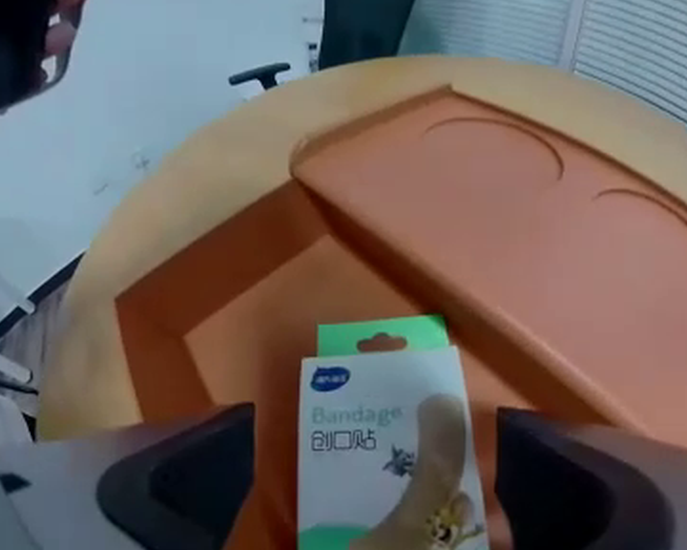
Q1. Guess how far the surface at column 628, row 237 is from the lens. Tell me briefly.
A1. About 9.6 cm from the camera.

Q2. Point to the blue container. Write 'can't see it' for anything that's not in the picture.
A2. can't see it

Q3. does the camera sit more than 20 cm from the orange container at column 571, row 230
Return a boolean. Write 'can't see it' for anything that's not in the picture.
A3. false

Q4. Could you estimate how far the surface at column 619, row 113 is from the camera? Tell me briefly.
A4. Somewhere near 31.7 cm.

